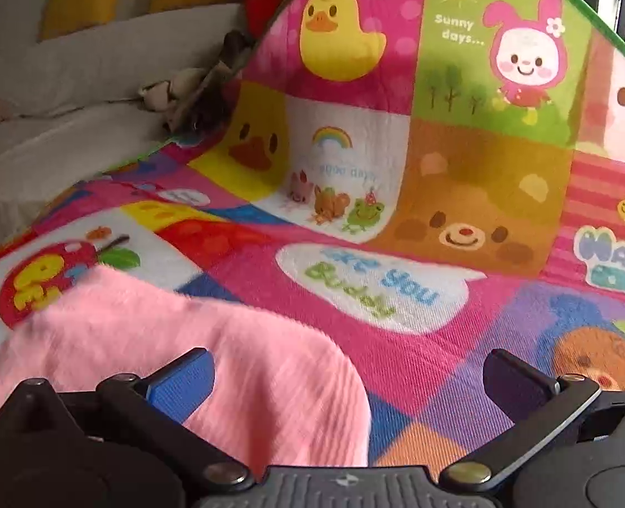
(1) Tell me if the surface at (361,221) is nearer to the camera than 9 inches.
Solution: no
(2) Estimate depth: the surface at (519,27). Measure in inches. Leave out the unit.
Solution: 14
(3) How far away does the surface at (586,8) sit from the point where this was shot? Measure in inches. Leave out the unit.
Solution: 13
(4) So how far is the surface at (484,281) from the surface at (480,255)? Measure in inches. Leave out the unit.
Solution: 4
